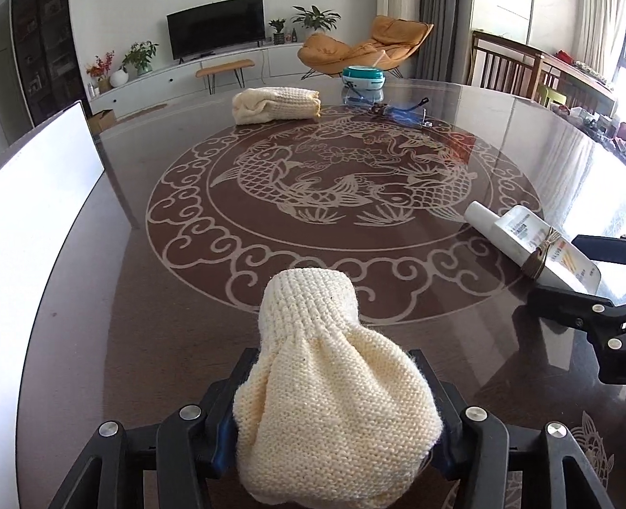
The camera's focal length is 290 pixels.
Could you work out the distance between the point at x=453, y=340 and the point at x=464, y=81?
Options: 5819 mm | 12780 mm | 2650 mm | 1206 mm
2650 mm
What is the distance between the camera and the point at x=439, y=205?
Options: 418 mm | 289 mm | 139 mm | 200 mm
200 mm
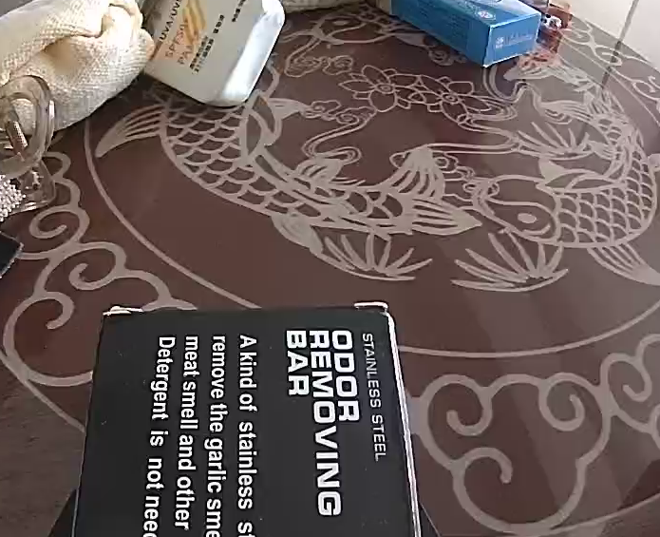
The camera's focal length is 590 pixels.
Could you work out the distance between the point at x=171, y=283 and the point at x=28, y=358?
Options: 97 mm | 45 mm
45 mm
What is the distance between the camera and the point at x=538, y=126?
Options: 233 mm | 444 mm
233 mm
